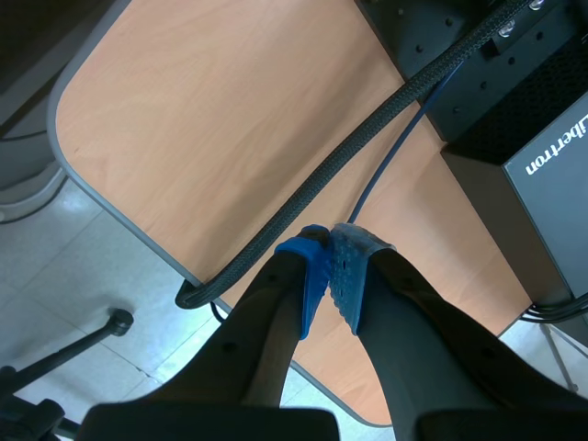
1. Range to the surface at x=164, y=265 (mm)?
1034 millimeters.
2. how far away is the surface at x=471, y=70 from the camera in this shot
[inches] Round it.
12 inches.
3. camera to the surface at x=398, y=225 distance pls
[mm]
334 millimeters.
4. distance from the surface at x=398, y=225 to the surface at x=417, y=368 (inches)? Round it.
10 inches.
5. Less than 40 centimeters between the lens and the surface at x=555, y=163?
Yep.
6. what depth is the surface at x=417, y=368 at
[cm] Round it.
8 centimeters.
